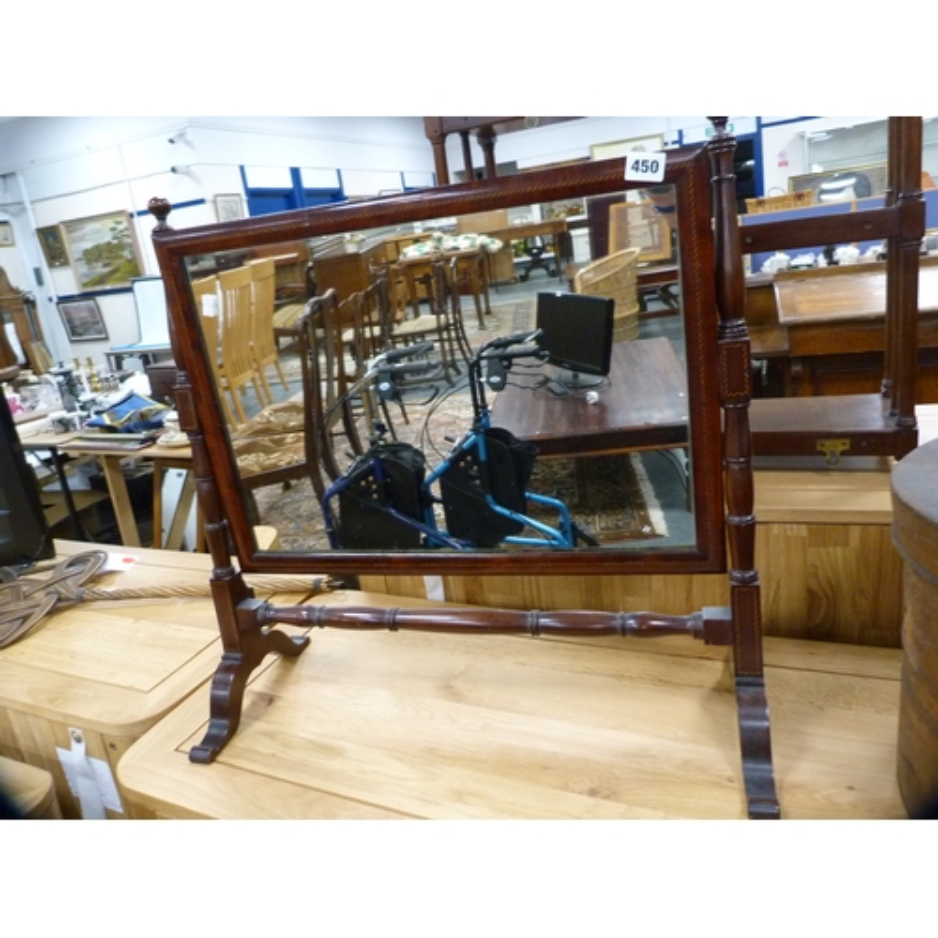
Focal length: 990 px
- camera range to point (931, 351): 129.9 centimetres
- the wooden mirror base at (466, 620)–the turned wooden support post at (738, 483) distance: 29.1 centimetres
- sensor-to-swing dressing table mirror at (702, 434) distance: 83.6 centimetres
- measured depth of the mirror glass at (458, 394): 93.6 centimetres
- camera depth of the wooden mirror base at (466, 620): 95.2 centimetres
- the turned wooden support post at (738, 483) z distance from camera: 82.6 centimetres
